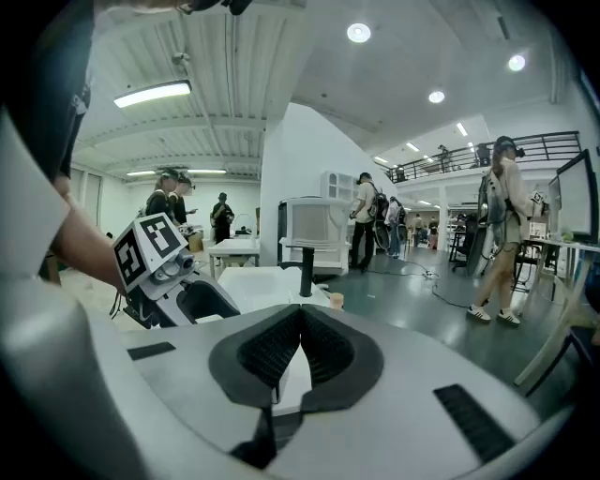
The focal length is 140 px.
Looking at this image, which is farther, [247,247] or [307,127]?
[307,127]

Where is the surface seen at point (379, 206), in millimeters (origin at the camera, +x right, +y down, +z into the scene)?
(1205, -447, 2008)

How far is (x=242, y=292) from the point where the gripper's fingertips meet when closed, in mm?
494

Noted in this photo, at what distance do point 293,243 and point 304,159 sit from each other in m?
2.460

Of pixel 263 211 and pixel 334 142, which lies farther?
pixel 334 142

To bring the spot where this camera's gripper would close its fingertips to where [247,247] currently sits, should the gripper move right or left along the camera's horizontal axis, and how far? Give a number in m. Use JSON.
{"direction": "left", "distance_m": 0.522}

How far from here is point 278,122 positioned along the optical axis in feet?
6.057

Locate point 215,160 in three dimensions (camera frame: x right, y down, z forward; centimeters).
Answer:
(-250.4, -218.8, 350.0)

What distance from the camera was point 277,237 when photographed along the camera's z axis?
2028mm

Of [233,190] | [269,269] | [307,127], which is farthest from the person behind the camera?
[233,190]

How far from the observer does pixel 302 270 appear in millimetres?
502

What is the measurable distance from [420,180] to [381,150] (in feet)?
8.892

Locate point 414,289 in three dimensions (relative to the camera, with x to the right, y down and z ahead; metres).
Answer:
(1.426, 0.672, 1.439)

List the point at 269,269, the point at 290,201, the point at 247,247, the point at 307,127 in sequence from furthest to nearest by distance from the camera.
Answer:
the point at 307,127 → the point at 247,247 → the point at 290,201 → the point at 269,269

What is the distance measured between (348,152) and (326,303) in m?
3.823

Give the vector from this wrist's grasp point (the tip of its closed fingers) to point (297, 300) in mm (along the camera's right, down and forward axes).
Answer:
(-5, 175, 367)

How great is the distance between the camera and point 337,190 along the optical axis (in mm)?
3024

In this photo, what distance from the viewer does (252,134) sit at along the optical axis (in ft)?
8.503

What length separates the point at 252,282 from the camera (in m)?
0.613

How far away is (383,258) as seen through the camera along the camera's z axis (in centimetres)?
304.6

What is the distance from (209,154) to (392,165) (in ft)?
28.763

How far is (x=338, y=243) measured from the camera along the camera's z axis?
3.505 feet

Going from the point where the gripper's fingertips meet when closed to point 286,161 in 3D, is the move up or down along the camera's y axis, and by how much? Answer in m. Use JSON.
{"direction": "up", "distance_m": 1.553}

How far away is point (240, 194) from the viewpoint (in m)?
4.704

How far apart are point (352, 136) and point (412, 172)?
3350mm

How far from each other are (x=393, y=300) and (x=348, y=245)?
0.867 meters

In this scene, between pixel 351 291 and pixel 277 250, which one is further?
pixel 277 250
